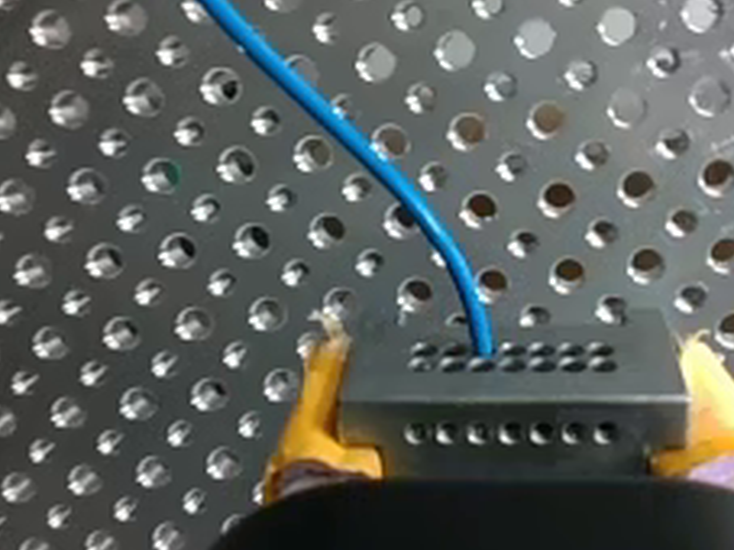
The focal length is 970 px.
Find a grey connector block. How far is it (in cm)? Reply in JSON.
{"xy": [561, 409], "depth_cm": 12.1}
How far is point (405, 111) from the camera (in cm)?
24.4
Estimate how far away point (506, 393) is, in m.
0.123
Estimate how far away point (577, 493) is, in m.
0.095
